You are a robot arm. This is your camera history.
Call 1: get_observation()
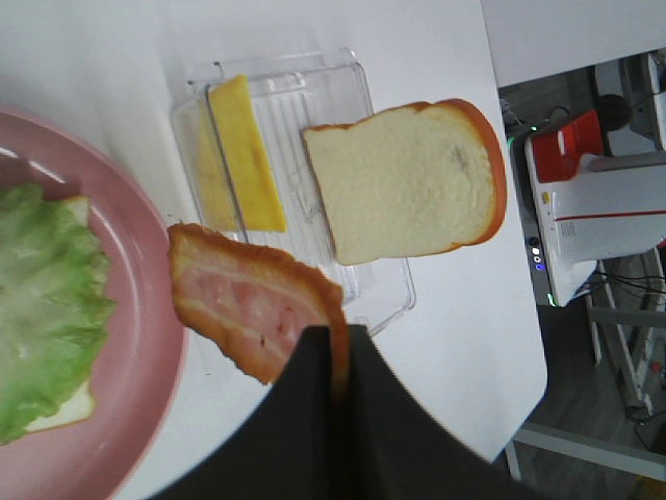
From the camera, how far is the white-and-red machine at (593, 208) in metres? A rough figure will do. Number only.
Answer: 1.66
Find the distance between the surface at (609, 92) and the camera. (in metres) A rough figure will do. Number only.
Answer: 2.61
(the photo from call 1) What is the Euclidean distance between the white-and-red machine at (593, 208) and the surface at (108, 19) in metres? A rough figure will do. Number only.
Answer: 1.68
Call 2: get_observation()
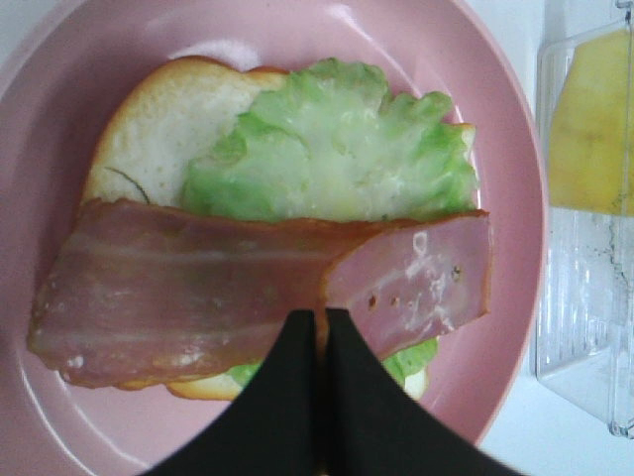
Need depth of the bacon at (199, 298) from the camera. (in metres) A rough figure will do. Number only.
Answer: 0.13
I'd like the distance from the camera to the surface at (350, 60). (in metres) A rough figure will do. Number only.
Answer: 0.18
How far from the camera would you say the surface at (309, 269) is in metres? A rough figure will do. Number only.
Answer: 0.14
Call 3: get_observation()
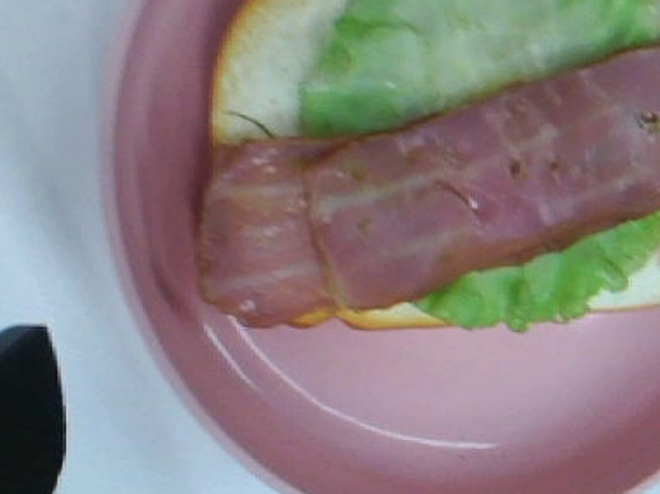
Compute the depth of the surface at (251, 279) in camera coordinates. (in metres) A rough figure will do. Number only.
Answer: 0.23
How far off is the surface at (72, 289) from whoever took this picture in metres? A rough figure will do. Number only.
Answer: 0.25
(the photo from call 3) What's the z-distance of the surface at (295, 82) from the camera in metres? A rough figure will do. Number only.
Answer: 0.22
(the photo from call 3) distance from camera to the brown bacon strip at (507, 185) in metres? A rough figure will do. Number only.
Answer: 0.23
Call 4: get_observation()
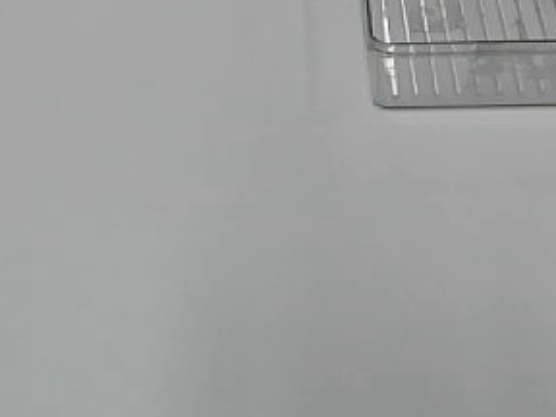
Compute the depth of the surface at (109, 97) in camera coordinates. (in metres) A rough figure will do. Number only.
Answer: 0.49
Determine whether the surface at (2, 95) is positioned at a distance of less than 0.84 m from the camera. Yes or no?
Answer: yes
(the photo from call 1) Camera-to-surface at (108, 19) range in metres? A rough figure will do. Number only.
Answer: 0.29
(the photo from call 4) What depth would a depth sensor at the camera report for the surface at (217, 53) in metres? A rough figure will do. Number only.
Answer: 0.50
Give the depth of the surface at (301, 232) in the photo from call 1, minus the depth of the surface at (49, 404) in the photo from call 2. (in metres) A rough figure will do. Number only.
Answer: 0.24
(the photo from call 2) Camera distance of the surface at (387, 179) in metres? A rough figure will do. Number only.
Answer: 0.17
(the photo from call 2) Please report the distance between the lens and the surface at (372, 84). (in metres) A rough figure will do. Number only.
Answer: 0.16
